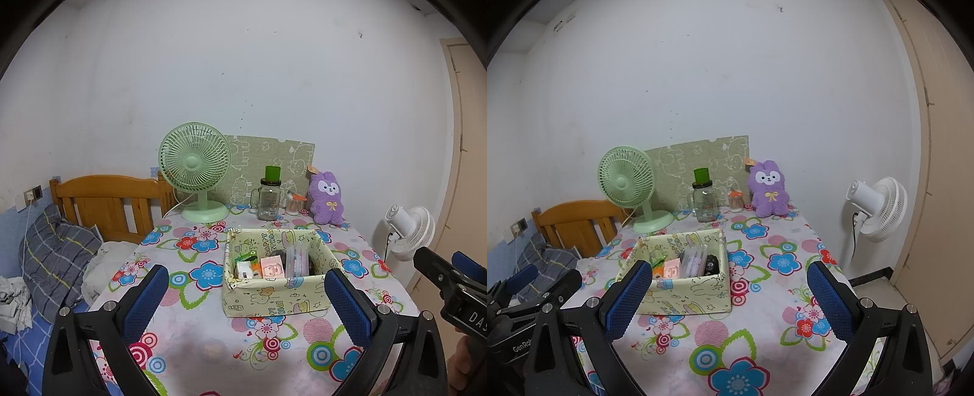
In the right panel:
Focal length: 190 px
Prompt: Would you mind estimating how wide the purple plush bunny near (769, 190) is (centimeters)?
Response: ~12.6 cm

Prompt: Determine whether the pale yellow fabric box near (681, 272) or the white floor fan near (875, 206) is closer to the camera.
Response: the pale yellow fabric box

